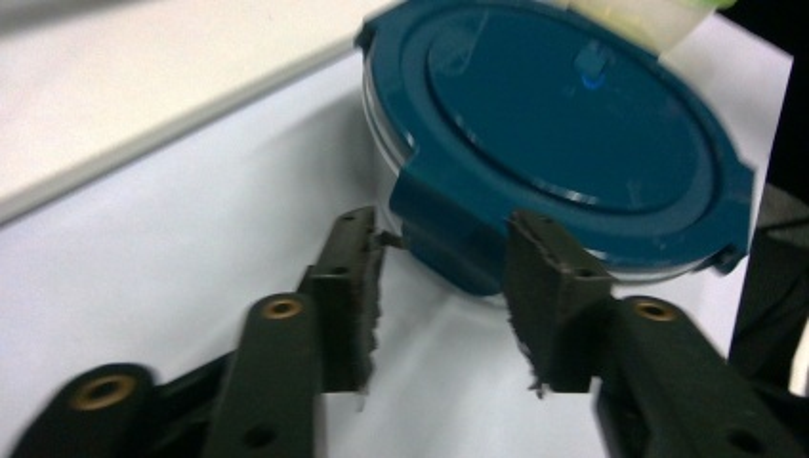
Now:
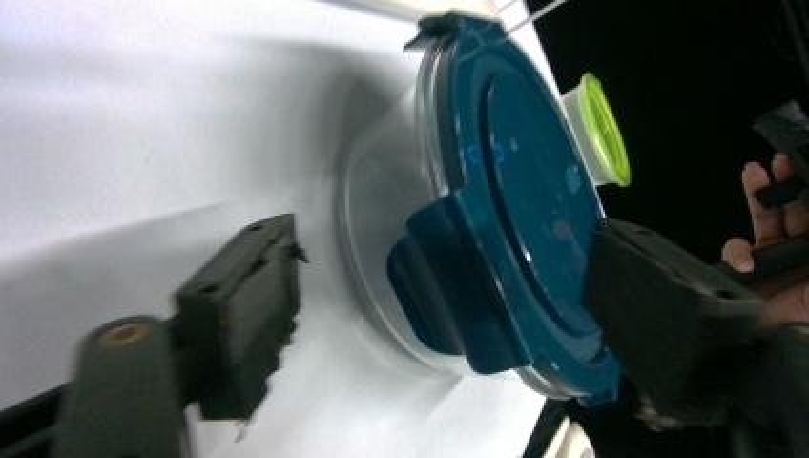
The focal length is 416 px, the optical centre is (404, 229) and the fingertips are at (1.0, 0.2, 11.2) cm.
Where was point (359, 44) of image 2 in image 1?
[350, 84]
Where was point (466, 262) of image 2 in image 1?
[443, 215]
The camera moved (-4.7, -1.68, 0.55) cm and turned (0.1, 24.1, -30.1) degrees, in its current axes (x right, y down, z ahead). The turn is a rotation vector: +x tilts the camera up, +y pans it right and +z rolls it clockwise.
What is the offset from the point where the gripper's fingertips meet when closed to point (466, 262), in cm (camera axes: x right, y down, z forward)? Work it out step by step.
In image 1: (443, 215)
Lens distortion: small
With the camera's turn undone = (443, 215) rotated by (-0.1, -24.1, 30.1) degrees = (273, 191)
Parallax in x = 273 - 466 = -193 px
Pixels from centre = 273 - 404 = -131 px
Depth = (focal length * move right - pixels from centre * move ahead) / parallax = (416 * (-4.7) - (-131) * 0.55) / (-193) = (-1955.2 - (-72.05)) / (-193) = -1883.15 / (-193) = 9.8 cm
Right of the camera = (x - centre x) * depth / focal length = (466 - 404) * 9.8 / 416 = 1.5 cm
Down from the camera = (y - centre y) * depth / focal length = (262 - 229) * 9.8 / 416 = 0.8 cm
From the fingertips = (right, down, depth) - fingertips = (1.5, 0.8, 9.8) - (1.0, 0.2, 11.2) = (0.5, 0.6, -1.4) cm
Between the fingers? yes
